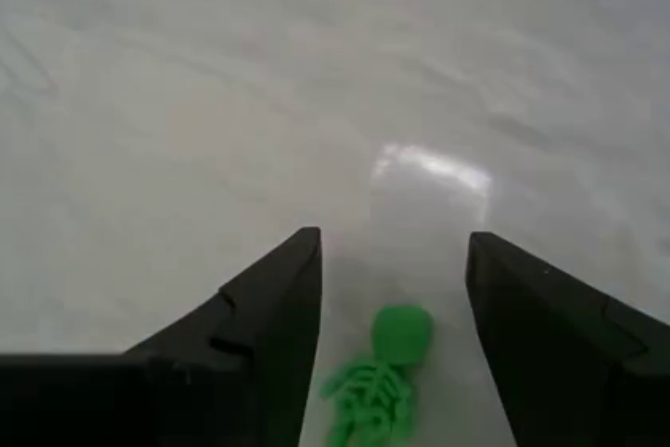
- How far is the fingertip position from the small green plastic decoration seen at column 367, row 387? (Unit: cm) Answer in a sentence.
- The gap between the jaw tips and the small green plastic decoration seen at column 367, row 387 is about 2.8 centimetres.
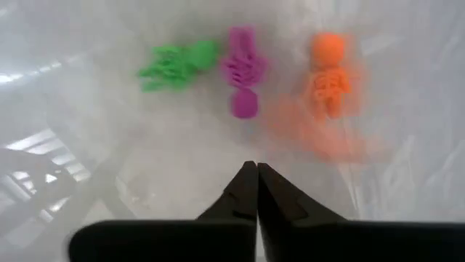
- How far is the fingertip position from the small green plastic decoration seen at column 179, row 61? (Unit: cm) Answer in a sentence.
- The gap between the jaw tips and the small green plastic decoration seen at column 179, row 61 is about 5.9 centimetres.
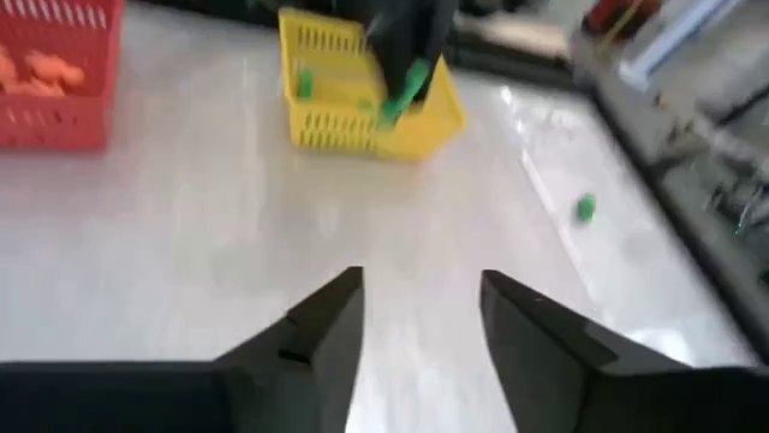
- How far is the fingertip position from the yellow tray seen at column 332, row 118? (Unit: cm) Answer in a sentence.
- The gap between the jaw tips and the yellow tray seen at column 332, row 118 is about 22.9 centimetres.
